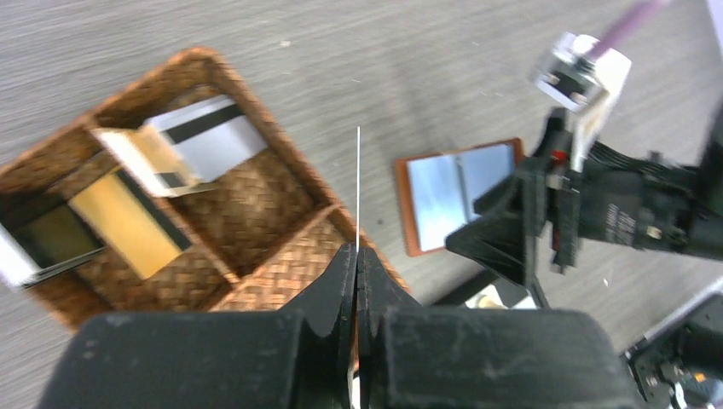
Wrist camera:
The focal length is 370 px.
**Distance of the spot at pixel x=184, y=198 from the lens?**
31.9 cm.

**how far between the wicker basket at x=281, y=273 and the spot at pixel x=326, y=135**
14.1 cm.

**Is the wicker basket at x=281, y=273 or is the spot at pixel x=677, y=323 the farther one from the camera?**
The spot at pixel x=677, y=323.

**Find the distance between the worktop at x=426, y=68 and the camera.**
40.1 cm.

**Compared with the spot at pixel x=558, y=139, is the spot at pixel x=274, y=296 farther from the camera? True or false?**
True.

**Tell me how far it is between the worktop at x=426, y=68 and the spot at pixel x=558, y=139.**
19.8 cm.

